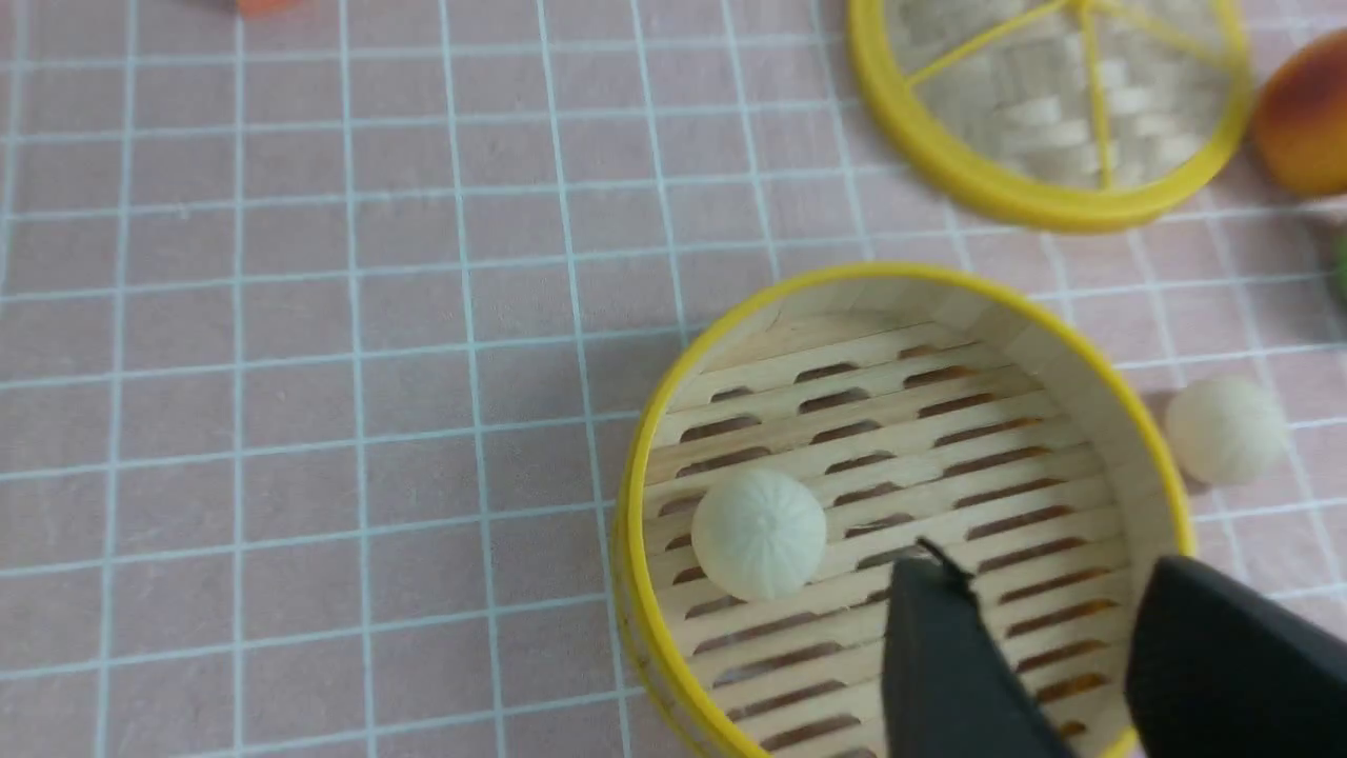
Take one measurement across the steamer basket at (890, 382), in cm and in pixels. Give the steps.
True span ≈ 22.5 cm
Edge pixels: (618, 511), (1185, 511)
Span in pixels = 1185 - 618 = 567 px
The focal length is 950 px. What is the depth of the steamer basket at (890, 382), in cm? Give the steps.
Distance from the camera = focal length * true span / span in pixels = 950 * 22.5 / 567 = 37.7 cm
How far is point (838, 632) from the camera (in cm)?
37.4
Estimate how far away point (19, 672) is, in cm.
35.7
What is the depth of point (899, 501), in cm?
39.5
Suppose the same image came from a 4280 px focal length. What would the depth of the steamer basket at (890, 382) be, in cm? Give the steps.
Distance from the camera = focal length * true span / span in pixels = 4280 * 22.5 / 567 = 169.8 cm
